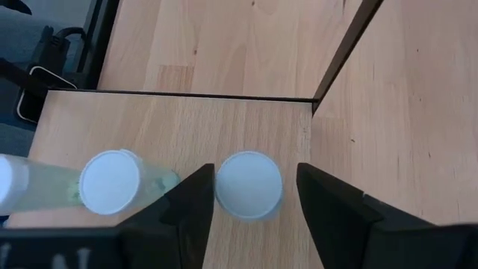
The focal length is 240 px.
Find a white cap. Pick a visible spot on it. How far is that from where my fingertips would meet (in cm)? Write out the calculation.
Where the fingertips would meet: pixel (261, 176), depth ≈ 10.9 cm
White cap: pixel (248, 178), depth ≈ 9.5 cm
Forward = object depth − fingertip depth = 9.5 − 10.9 = -1.4 cm
Right of the fingertips ≈ -0.7 cm
Down from the fingertips ≈ -0.2 cm
Total distance = √(forward² + right² + down²) = √((-1.4)² + (-0.7)² + (-0.2)²) = 1.6 cm
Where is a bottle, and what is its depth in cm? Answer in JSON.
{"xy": [39, 185], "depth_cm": 11.6}
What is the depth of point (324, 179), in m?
0.091
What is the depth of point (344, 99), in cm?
20.8
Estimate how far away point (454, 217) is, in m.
0.178
